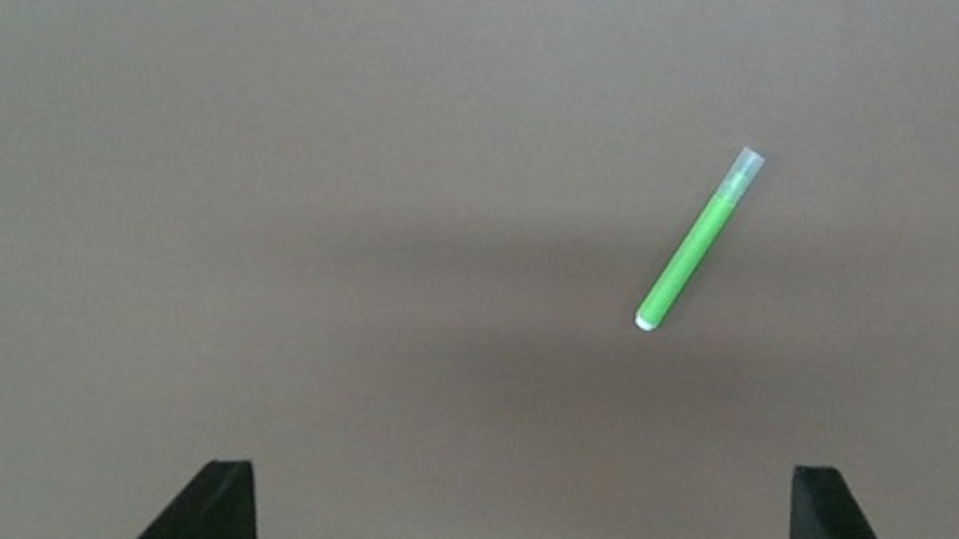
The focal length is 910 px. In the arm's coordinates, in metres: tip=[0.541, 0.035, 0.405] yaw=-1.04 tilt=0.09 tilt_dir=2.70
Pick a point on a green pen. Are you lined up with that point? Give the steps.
Green pen: at (674, 280)
Where the gripper would land: (618, 151)
Offset right in the image ≈ 0.034 m
Offset up in the image ≈ -0.080 m
Image right, in the arm's axes = (cos(yaw), sin(yaw)) = (cos(-1.04), sin(-1.04)) = (0.506, -0.862)
Image up, in the arm's axes = (-sin(yaw), cos(yaw)) = (0.862, 0.506)
Move = offset right × image right + offset up × image up = 0.034 × (0.506, -0.862) + (-0.080) × (0.862, 0.506) = (-0.052, -0.070) m
Target = tip + move = (0.541, 0.035) + (-0.052, -0.070) = (0.489, -0.035) m
Distance to move = √((-0.052)² + (-0.070)²) = 0.087 m
Lined up (within 0.02 m)? 0.087 ≥ 0.02, so no
